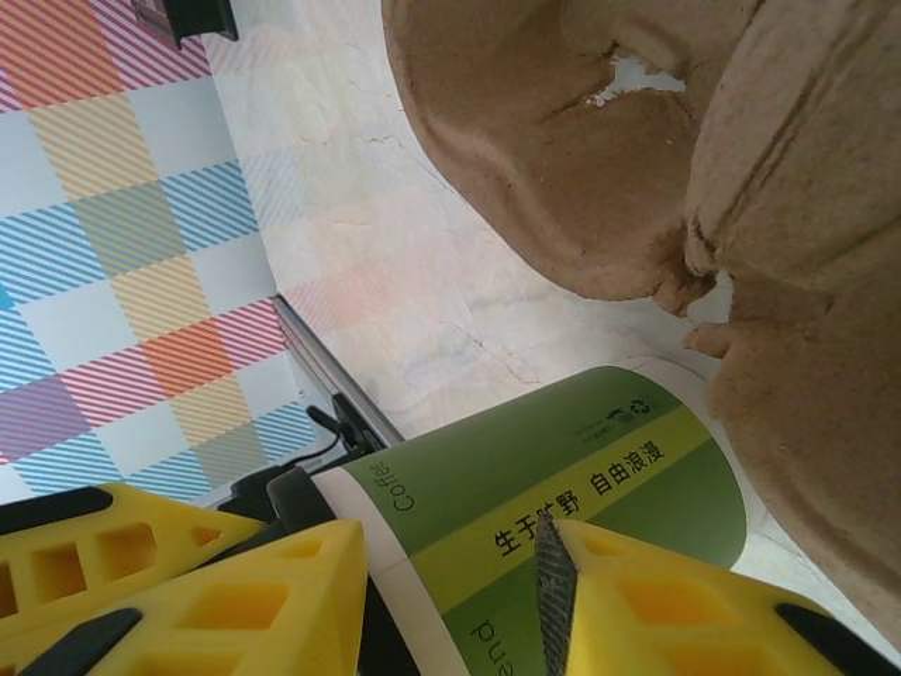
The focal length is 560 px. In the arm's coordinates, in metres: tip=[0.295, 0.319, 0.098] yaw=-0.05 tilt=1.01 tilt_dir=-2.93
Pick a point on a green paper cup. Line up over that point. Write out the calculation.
Green paper cup: pixel (614, 447)
Going straight down, the gripper lands at: (765, 356)
Error right in the picture ≈ -0.007 m
Error up in the picture ≈ -0.013 m
Picture right, in the arm's axes = (cos(yaw), sin(yaw)) = (cos(-0.05), sin(-0.05)) = (0.999, -0.050)
Picture up, in the arm's axes = (-sin(yaw), cos(yaw)) = (0.050, 0.999)
Move = error right × picture right + error up × picture up = -0.007 × (0.999, -0.050) + (-0.013) × (0.050, 0.999) = (-0.008, -0.013) m
Goal = tip + move = (0.295, 0.319) + (-0.008, -0.013) = (0.287, 0.306) m
Distance to move = √((-0.008)² + (-0.013)²) = 0.015 m
Lined up before moving (within 0.02 m)? 0.015 < 0.02, so yes
